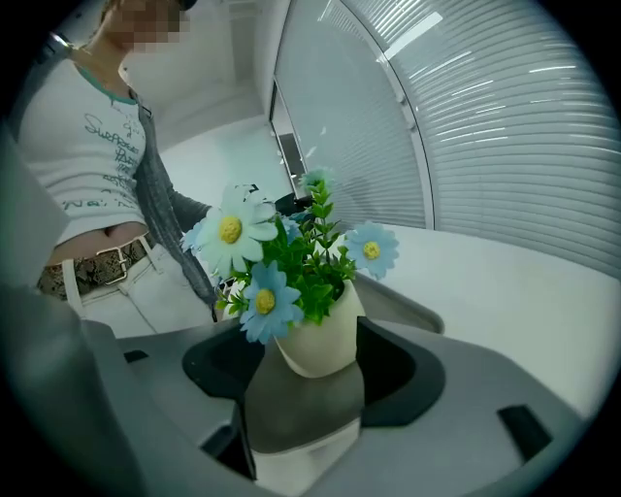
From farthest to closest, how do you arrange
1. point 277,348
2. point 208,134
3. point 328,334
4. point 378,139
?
point 208,134 > point 378,139 > point 277,348 > point 328,334

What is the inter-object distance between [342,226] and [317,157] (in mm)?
576

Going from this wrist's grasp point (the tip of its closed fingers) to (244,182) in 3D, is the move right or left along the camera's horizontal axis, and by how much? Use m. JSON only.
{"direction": "left", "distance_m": 1.022}

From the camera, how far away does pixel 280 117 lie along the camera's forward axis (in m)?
1.802

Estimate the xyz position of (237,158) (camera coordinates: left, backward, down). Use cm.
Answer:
(113.8, -194.1, -136.2)

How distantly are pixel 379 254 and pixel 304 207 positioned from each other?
95.0 centimetres

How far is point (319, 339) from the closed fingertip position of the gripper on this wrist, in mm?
28

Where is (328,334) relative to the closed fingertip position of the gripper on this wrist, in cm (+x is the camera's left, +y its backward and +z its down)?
(-2.2, -0.4, 2.0)

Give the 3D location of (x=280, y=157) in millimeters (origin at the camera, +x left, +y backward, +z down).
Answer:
(473, -2099, -1408)

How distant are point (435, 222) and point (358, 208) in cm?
47.5

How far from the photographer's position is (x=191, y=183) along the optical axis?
182.8 cm

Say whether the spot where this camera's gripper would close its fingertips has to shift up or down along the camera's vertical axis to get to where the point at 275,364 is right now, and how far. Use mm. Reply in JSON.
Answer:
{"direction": "down", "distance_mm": 95}

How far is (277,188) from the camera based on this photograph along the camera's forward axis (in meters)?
2.197

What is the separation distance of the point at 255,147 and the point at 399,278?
8.456ft

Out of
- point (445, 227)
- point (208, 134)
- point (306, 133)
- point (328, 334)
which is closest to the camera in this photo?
point (328, 334)

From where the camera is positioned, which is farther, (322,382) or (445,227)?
(445,227)

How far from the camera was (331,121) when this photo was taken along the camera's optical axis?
71.0 centimetres

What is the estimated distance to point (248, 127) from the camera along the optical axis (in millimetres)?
1862

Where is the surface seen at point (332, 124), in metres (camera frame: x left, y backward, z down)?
(-0.126, -0.715, -0.716)

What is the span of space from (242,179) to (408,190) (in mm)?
2263

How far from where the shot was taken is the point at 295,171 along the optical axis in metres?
2.179

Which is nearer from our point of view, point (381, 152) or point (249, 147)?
point (381, 152)

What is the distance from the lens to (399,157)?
0.464 metres

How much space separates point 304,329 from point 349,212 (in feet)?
3.072

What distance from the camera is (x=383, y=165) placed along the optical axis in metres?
0.549

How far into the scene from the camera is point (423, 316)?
0.140 metres
